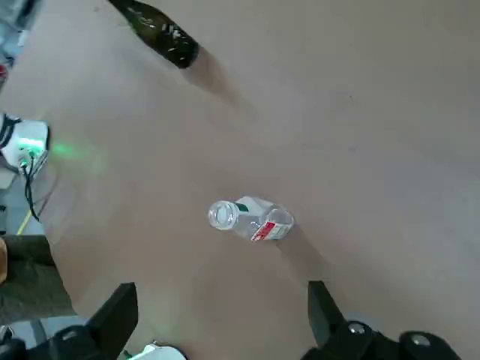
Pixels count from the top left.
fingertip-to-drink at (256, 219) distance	270 millimeters
